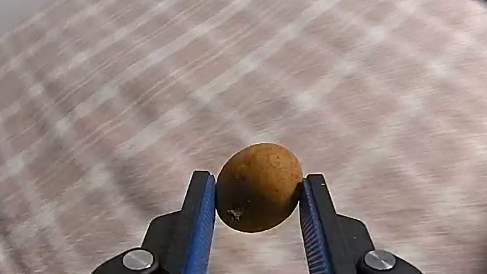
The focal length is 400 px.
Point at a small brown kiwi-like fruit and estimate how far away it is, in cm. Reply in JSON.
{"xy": [260, 188], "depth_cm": 11.3}
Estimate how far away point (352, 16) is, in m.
0.28
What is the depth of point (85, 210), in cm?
19.0
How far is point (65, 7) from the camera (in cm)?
32.5
